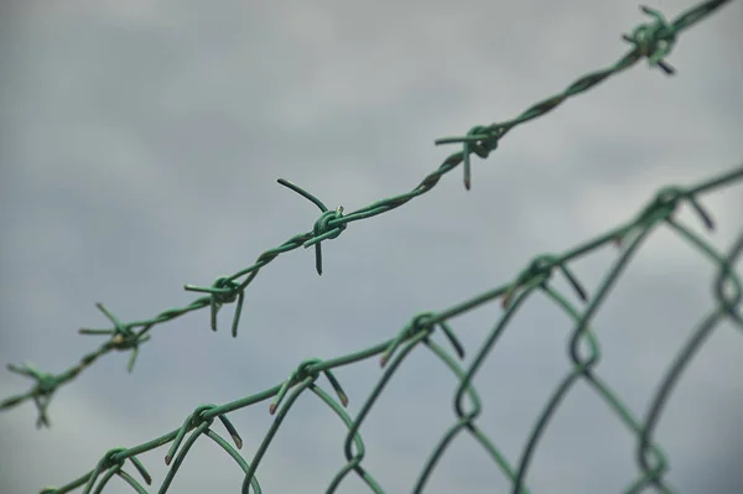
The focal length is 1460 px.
1. How much distance separates the camera from the wire knot seen at 320,224, in millimeters? Roughly is fine.
582 millimetres
